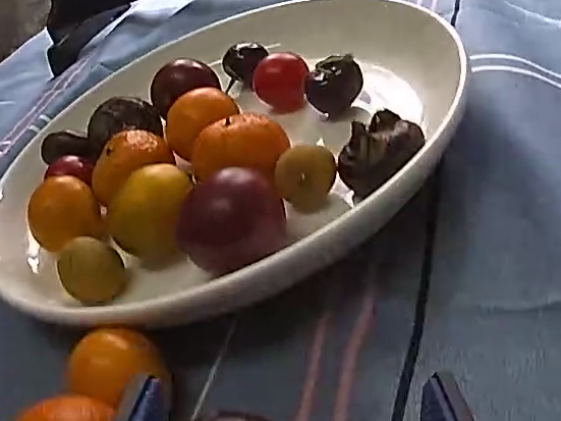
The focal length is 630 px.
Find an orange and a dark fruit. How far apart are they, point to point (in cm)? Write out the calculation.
Orange: pixel (243, 139), depth ≈ 26.1 cm
Dark fruit: pixel (232, 217), depth ≈ 22.1 cm
Gap across the image ≈ 3.4 cm
Depth gap = 26.1 − 22.1 = 4.0 cm
Distance = √(gap across the image² + depth gap²) = √(3.4² + 4.0²) = 5.2 cm
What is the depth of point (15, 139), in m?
0.465
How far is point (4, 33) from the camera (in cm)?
144.9
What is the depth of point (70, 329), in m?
0.261
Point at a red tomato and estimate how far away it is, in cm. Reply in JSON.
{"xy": [278, 79], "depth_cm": 32.3}
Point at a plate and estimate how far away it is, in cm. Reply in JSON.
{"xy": [413, 60], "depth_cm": 30.5}
